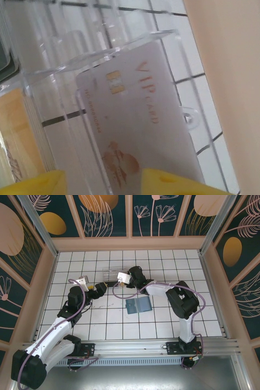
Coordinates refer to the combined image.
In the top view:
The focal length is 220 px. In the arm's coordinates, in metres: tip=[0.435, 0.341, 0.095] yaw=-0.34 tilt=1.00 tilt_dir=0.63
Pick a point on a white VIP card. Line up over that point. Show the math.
White VIP card: pixel (138, 126)
Going straight down, the gripper lands at: (30, 177)
Error right in the image ≈ 0.022 m
Error up in the image ≈ 0.026 m
Image right, in the arm's axes = (cos(yaw), sin(yaw)) = (cos(-0.34), sin(-0.34)) = (0.943, -0.333)
Image up, in the arm's axes = (-sin(yaw), cos(yaw)) = (0.333, 0.943)
Move = error right × image right + error up × image up = 0.022 × (0.943, -0.333) + 0.026 × (0.333, 0.943) = (0.029, 0.017) m
Goal = tip + move = (0.435, 0.341) + (0.029, 0.017) = (0.464, 0.358) m
Distance to move = √(0.029² + 0.017²) = 0.034 m
Lined up before moving (within 0.02 m)? 0.034 ≥ 0.02, so no
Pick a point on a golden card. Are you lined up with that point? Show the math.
Golden card: pixel (5, 132)
Going straight down, the gripper lands at: (30, 177)
Error right in the image ≈ -0.030 m
Error up in the image ≈ 0.024 m
Image right, in the arm's axes = (cos(yaw), sin(yaw)) = (cos(-0.34), sin(-0.34)) = (0.943, -0.333)
Image up, in the arm's axes = (-sin(yaw), cos(yaw)) = (0.333, 0.943)
Move = error right × image right + error up × image up = -0.030 × (0.943, -0.333) + 0.024 × (0.333, 0.943) = (-0.020, 0.033) m
Goal = tip + move = (0.435, 0.341) + (-0.020, 0.033) = (0.415, 0.374) m
Distance to move = √((-0.020)² + 0.033²) = 0.039 m
Lined up (within 0.02 m)? 0.039 ≥ 0.02, so no
